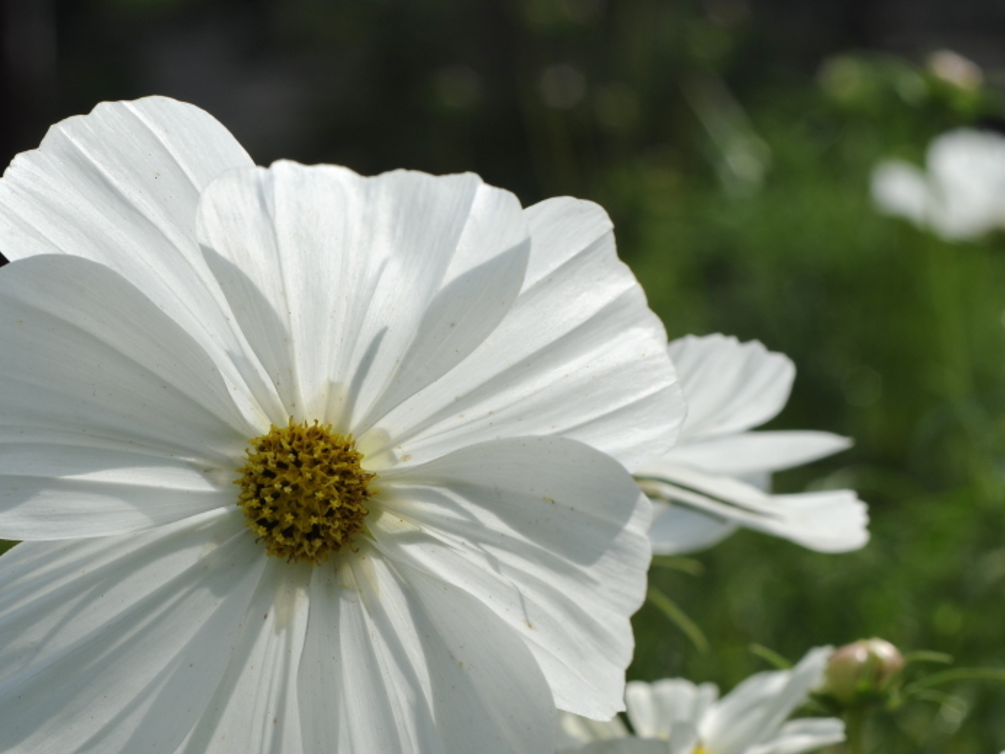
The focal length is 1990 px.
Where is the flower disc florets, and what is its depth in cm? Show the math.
Pixel: (304, 491)
Opposite edges: (294, 420), (315, 564)
Span in pixels = √((315 - 294)² + (564 - 420)²) = 146 px
Actual span ≈ 1.6 cm
Distance = focal length × actual span / span in pixels = 1990 × 1.6 / 146 = 21.8 cm
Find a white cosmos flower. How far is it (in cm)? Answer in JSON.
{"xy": [214, 420], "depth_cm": 22.3}
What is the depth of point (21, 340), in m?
0.209
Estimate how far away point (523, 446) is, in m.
0.208
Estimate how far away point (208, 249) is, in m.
0.209
